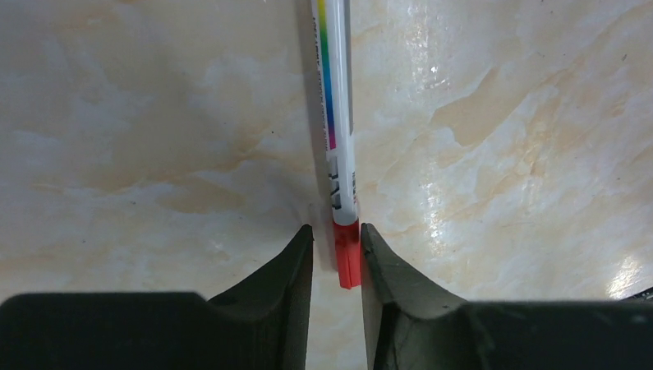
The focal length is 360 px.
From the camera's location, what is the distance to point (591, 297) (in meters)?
0.28

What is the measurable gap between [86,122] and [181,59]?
3.4 centimetres

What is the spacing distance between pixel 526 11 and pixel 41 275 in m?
0.20

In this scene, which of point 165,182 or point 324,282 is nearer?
point 165,182

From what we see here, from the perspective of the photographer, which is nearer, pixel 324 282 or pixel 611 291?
pixel 324 282

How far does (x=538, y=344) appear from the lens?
0.101 ft

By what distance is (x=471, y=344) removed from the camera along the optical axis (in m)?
0.03

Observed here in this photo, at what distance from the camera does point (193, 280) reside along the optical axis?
0.15m

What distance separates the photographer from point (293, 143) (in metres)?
0.13

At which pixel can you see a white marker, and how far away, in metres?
[338, 113], 0.119 metres

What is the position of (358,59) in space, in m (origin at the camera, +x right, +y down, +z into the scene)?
(0.011, -0.041, 0.117)

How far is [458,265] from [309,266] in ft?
0.37

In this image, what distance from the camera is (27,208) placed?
11.7 centimetres

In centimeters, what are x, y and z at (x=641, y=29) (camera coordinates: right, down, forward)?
(12.8, -6.3, 13.9)

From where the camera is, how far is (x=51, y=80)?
0.323 ft

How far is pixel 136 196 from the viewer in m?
0.12

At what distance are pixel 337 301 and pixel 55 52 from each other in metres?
0.16

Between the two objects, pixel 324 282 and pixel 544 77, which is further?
pixel 324 282
